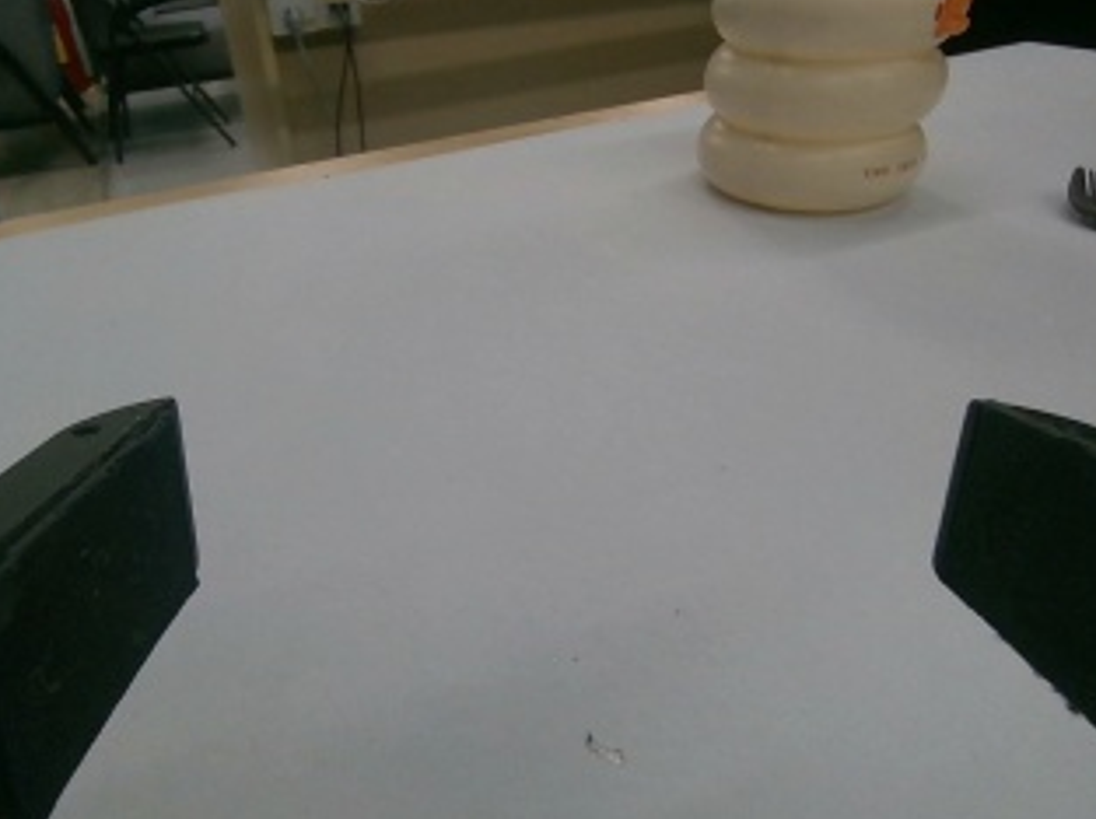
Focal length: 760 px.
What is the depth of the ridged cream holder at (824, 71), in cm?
31.6
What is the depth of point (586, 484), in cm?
20.7
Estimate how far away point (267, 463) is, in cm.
22.2
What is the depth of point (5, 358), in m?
0.28
